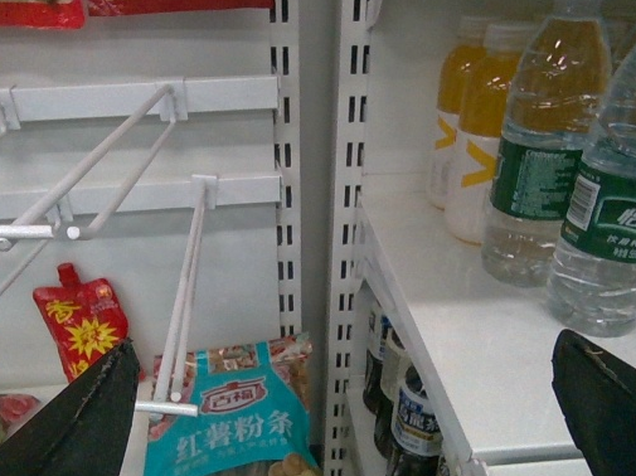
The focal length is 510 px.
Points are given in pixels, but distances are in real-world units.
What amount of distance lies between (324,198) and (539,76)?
29.1 centimetres

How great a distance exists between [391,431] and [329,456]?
0.252m

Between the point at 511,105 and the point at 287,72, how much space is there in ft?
0.745

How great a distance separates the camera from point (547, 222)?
14.71 inches

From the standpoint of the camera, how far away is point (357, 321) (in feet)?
2.145

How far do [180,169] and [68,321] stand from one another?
22.5 cm

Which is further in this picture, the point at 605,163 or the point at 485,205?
the point at 485,205

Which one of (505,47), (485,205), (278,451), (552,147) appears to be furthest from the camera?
(278,451)

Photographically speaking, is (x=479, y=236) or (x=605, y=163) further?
(x=479, y=236)

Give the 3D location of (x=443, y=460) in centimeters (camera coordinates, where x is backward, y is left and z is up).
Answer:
(-43.6, -10.8, -19.3)

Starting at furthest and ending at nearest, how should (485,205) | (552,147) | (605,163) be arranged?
1. (485,205)
2. (552,147)
3. (605,163)

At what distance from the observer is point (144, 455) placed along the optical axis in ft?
1.719

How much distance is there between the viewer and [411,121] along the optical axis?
535mm

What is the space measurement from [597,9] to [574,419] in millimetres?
318

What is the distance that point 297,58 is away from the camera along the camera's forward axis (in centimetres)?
49.7

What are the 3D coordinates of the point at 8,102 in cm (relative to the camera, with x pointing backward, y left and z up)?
(-42.9, 26.9, 11.8)

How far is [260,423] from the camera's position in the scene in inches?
20.31

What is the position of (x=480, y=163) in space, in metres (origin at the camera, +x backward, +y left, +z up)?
(-0.425, -0.134, 0.062)

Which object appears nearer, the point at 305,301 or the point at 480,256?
the point at 480,256

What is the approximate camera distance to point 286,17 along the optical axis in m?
0.476

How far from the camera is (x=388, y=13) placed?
48.1cm

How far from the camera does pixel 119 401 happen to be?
0.087 meters

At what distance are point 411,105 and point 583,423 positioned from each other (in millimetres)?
469
